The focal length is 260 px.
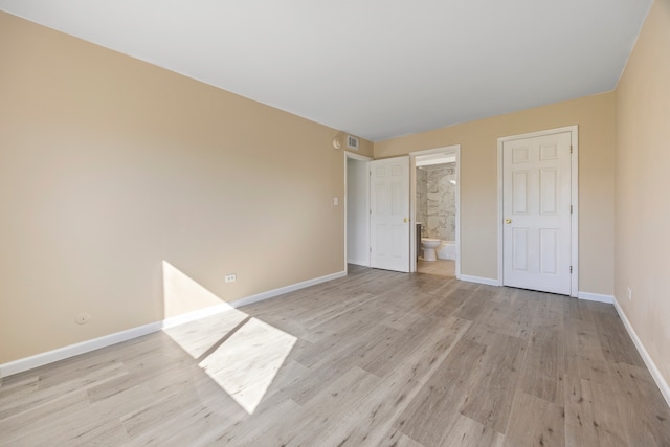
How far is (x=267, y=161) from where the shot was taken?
3.40 m

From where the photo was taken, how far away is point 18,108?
6.13ft

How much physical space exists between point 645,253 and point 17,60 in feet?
15.5

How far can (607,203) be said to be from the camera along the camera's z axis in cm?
310

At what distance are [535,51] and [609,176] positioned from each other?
192 centimetres

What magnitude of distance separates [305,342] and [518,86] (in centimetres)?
350

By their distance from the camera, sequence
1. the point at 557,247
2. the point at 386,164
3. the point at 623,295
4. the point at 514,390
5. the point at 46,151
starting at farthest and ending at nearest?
the point at 386,164
the point at 557,247
the point at 623,295
the point at 46,151
the point at 514,390

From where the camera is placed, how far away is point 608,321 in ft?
8.48

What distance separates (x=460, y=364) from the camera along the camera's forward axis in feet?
6.27

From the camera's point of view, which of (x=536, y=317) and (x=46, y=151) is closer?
(x=46, y=151)

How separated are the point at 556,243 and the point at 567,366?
2128 millimetres

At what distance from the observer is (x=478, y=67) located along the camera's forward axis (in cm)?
254

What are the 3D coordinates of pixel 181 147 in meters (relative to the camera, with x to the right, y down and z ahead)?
(-1.54, -0.77, 2.64)

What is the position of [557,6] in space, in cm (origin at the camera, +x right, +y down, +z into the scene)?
(152, -148, 179)

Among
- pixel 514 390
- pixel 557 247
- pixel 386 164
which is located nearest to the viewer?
pixel 514 390

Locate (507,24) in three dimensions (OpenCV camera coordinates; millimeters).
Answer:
(1282, -1481, 1959)

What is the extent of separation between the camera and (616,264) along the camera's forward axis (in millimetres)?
2979

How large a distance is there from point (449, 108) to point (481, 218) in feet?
5.51

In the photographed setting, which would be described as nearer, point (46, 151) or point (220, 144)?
point (46, 151)

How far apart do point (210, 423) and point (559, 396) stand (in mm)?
2007

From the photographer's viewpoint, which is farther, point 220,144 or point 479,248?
point 479,248

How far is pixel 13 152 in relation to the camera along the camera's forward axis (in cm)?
185

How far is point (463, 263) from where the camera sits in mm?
4172
